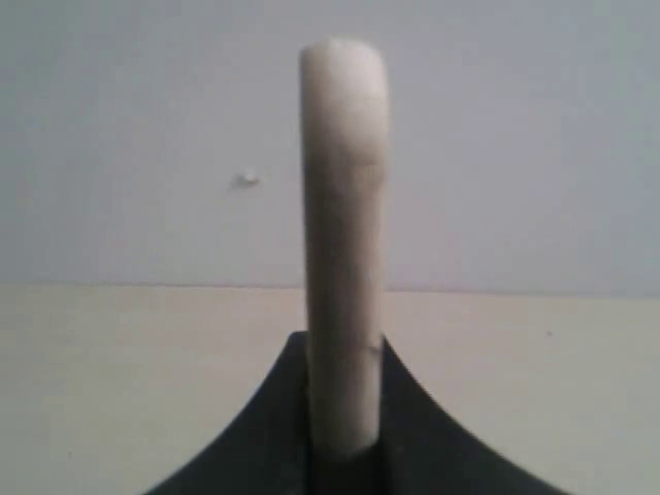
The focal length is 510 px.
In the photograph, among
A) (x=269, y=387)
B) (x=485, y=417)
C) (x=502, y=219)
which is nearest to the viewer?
(x=269, y=387)

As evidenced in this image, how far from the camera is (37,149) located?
1.675 ft

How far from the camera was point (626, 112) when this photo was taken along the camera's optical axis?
0.417 metres

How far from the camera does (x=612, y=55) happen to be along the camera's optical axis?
0.399 meters

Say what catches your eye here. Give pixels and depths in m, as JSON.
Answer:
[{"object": "brush", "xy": [342, 206], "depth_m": 0.064}]

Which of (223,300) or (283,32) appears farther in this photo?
(223,300)

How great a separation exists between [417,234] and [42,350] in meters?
0.371

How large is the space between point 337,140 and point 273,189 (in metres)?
0.437

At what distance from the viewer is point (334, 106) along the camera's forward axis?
0.202ft

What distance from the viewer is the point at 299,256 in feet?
1.722

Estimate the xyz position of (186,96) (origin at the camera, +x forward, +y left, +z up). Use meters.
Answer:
(0.463, 0.129, 0.119)

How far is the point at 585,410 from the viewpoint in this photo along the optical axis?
36.9 centimetres

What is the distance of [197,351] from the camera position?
1.524 ft

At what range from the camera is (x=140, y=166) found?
1.652ft

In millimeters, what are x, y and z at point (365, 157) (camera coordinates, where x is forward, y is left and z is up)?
(63, -5, 9)

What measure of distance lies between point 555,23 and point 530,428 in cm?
30.2

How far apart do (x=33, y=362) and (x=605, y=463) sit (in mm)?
470

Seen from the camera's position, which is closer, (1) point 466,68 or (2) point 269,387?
(2) point 269,387
